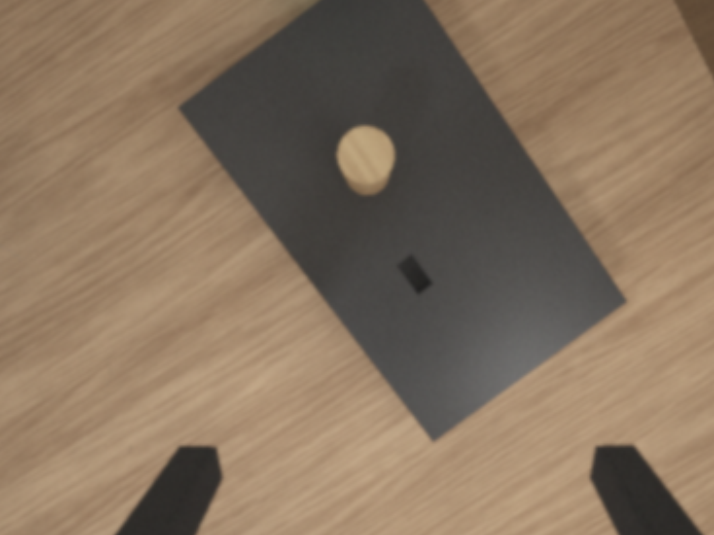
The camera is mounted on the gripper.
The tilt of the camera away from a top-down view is 5 deg.
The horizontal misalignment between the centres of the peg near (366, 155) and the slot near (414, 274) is 48 mm.
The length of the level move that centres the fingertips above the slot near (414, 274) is 49 mm.
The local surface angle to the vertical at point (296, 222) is 90 deg.
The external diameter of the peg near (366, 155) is 18 mm.
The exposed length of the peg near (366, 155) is 43 mm.
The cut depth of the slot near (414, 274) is 16 mm.
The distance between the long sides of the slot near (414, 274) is 8 mm.
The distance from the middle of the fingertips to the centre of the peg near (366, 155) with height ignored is 92 mm.
